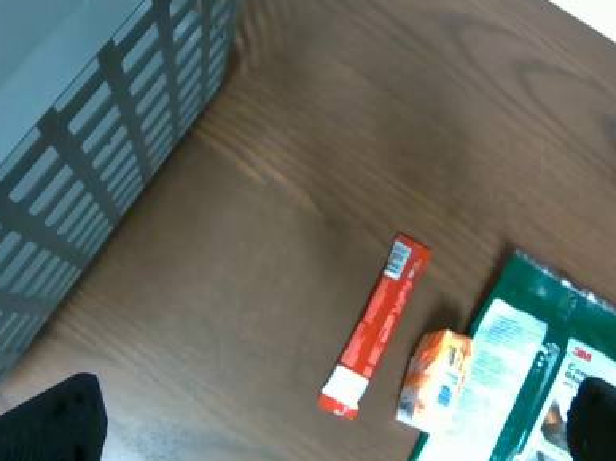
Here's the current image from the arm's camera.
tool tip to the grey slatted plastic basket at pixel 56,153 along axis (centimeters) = 13.9
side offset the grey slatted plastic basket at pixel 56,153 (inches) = 4.8 to the left
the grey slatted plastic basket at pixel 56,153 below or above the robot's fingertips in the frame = above
